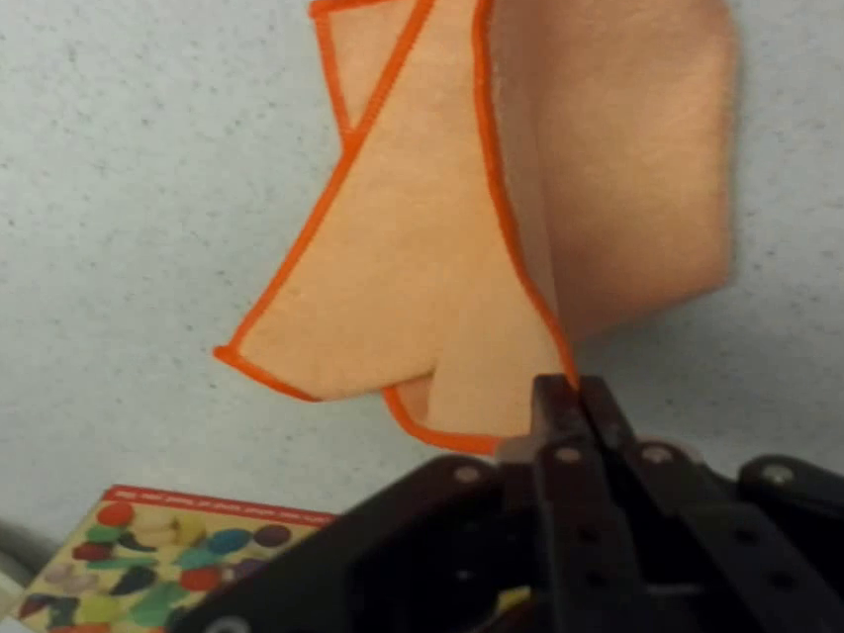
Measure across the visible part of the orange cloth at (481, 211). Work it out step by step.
Actual span: about 14.9 cm
Opposite edges: (316, 206), (728, 219)
Span in pixels = sqrt((728 - 316)^2 + (219 - 206)^2) = 412 px
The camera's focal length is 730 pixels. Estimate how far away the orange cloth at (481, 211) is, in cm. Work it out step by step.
Distance = focal length * actual span / span in pixels = 730 * 14.9 / 412 = 26.4 cm
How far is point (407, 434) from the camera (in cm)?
31.7
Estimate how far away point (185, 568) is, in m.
0.302
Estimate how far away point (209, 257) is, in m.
0.292
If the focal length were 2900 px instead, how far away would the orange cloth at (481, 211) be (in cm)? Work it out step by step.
Distance = focal length * actual span / span in pixels = 2900 * 14.9 / 412 = 104.9 cm
